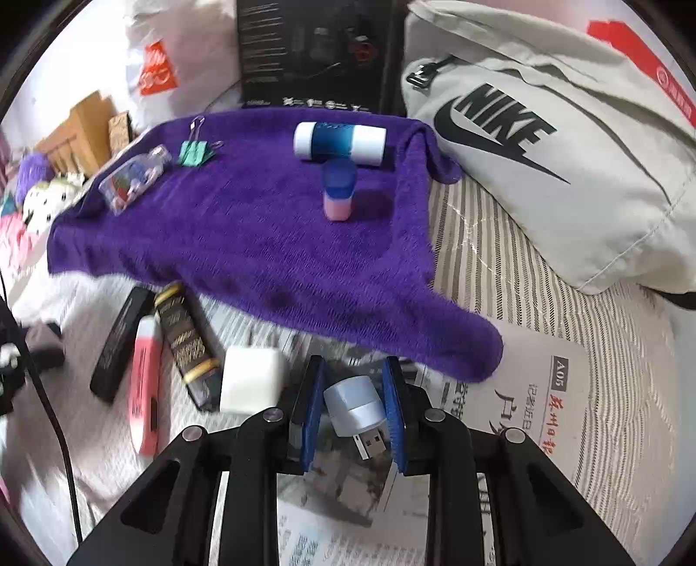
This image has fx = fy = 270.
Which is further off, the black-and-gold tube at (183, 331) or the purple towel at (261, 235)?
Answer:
It would be the purple towel.
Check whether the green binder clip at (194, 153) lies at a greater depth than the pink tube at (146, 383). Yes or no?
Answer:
Yes
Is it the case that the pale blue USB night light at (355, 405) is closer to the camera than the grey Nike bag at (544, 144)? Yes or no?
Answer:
Yes
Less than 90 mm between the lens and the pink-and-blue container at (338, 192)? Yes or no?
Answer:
No
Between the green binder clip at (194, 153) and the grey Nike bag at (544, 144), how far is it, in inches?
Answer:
They're about 12.1 in apart.
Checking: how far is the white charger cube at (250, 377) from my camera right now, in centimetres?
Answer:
Estimated at 9.7 cm.
